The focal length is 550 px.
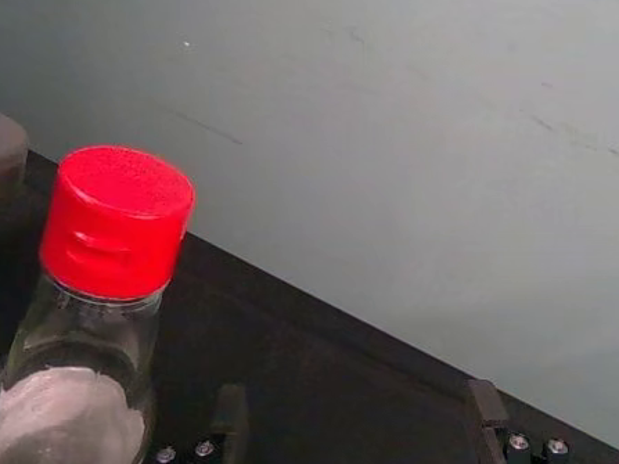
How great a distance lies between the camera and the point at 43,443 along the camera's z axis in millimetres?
138

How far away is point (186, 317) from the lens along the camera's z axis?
1.120 ft

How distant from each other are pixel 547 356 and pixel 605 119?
0.309 m

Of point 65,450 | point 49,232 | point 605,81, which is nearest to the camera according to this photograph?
point 49,232

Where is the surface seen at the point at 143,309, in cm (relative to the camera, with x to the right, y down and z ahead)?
(-3.9, 1.8, 12.9)

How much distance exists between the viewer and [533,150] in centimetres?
59.1

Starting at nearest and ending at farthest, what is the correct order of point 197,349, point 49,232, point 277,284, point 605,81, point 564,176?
1. point 49,232
2. point 197,349
3. point 277,284
4. point 605,81
5. point 564,176

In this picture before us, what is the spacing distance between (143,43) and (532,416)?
1.947ft

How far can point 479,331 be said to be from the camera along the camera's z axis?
0.712 metres

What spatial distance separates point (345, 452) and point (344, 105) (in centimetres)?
43.3

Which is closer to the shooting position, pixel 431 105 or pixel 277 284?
pixel 277 284

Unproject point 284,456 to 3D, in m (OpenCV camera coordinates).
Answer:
(-0.013, 0.117, 0.291)

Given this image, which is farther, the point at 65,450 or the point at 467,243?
the point at 467,243

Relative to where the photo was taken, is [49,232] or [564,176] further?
[564,176]

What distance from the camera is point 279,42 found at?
0.630m

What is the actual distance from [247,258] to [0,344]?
0.488 m

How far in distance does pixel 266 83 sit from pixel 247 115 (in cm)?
4.9

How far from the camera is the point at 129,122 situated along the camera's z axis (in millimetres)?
732

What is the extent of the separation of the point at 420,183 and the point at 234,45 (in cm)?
27.9

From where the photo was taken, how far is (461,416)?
0.357 meters

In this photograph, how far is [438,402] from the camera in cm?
35.8

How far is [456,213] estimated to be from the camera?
2.156 feet

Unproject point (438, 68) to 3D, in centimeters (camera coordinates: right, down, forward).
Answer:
(14.2, -18.1, 59.0)
